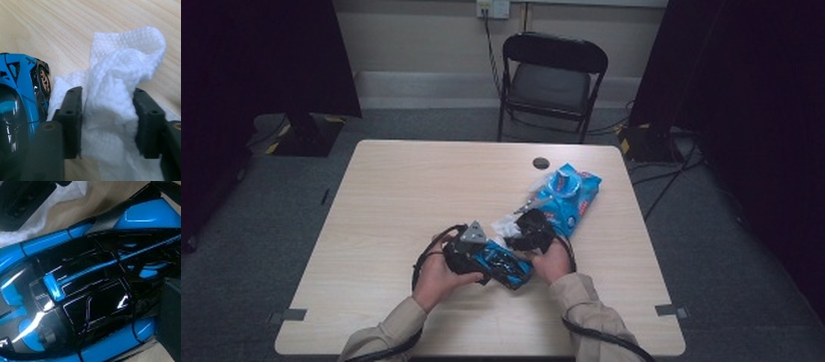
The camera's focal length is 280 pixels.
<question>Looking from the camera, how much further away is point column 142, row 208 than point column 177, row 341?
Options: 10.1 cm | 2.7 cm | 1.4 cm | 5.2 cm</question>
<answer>5.2 cm</answer>
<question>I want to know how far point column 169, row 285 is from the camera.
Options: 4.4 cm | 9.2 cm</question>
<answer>9.2 cm</answer>
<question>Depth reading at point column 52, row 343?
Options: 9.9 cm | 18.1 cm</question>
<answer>9.9 cm</answer>
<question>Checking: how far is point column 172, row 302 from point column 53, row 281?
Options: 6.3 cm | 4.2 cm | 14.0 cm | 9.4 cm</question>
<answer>4.2 cm</answer>
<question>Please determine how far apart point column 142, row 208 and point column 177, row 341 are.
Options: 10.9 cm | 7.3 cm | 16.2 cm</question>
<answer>7.3 cm</answer>
